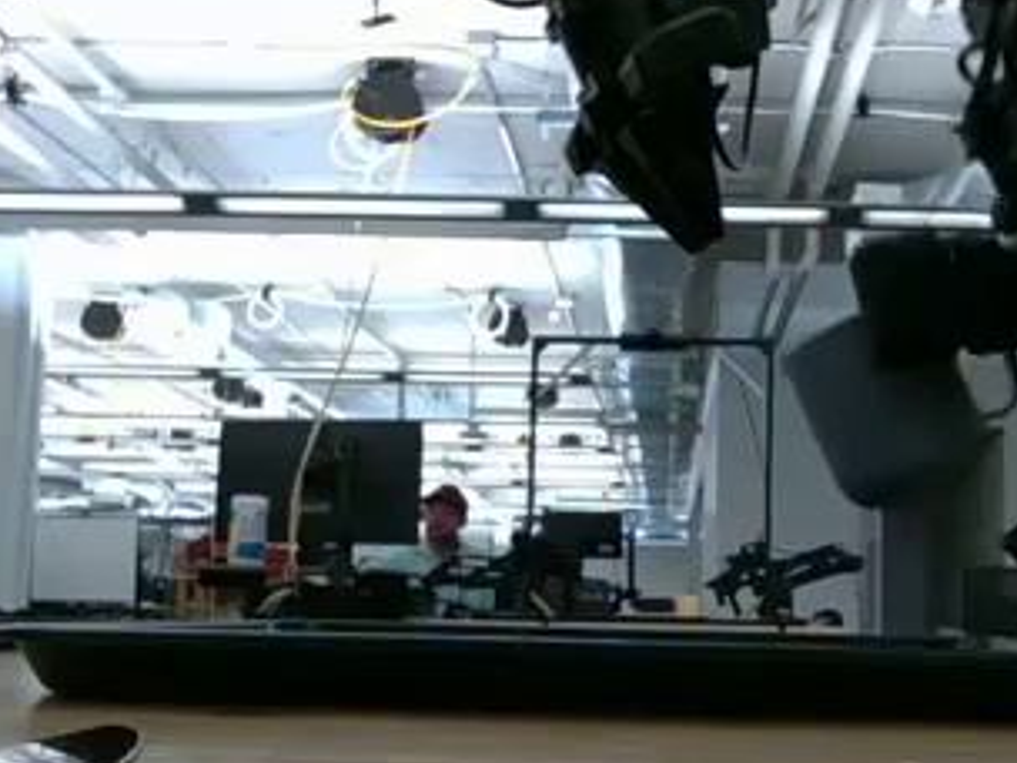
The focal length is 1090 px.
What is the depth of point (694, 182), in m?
0.582
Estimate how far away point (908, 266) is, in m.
0.491
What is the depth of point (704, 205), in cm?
58.8
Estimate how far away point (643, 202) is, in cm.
62.3
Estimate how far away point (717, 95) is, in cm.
55.9
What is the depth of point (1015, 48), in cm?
42.8
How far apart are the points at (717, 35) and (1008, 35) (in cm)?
14.4
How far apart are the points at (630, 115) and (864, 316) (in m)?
0.208
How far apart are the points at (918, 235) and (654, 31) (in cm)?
15.5
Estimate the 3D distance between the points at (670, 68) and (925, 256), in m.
0.147
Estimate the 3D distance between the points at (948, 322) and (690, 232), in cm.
19.3
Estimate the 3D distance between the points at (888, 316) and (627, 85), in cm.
17.0
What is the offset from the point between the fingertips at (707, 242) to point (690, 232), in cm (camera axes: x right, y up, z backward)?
-0.9, 0.9, -1.3
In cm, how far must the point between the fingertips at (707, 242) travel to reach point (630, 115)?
8.6
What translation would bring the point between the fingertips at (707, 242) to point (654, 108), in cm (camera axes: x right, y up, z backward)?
-3.0, 5.3, 6.1
